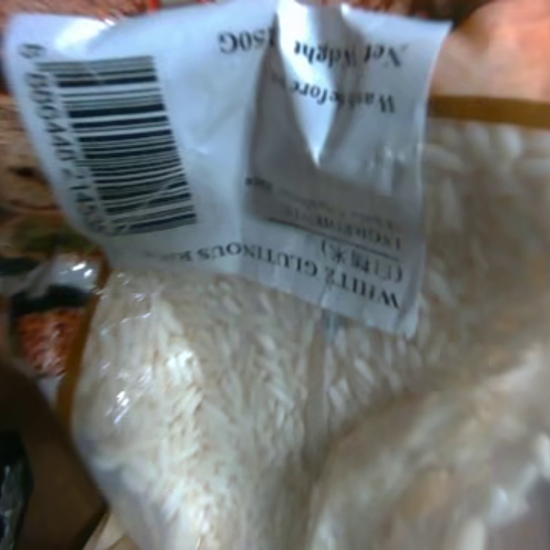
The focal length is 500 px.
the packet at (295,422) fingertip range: 1.7 centimetres.
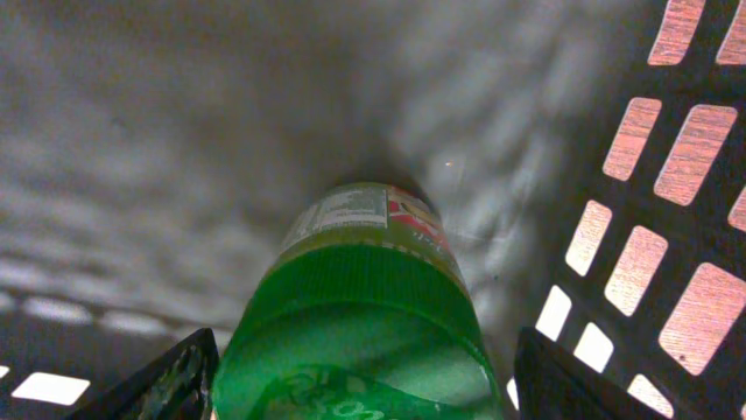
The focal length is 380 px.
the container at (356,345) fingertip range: 2.0 centimetres.
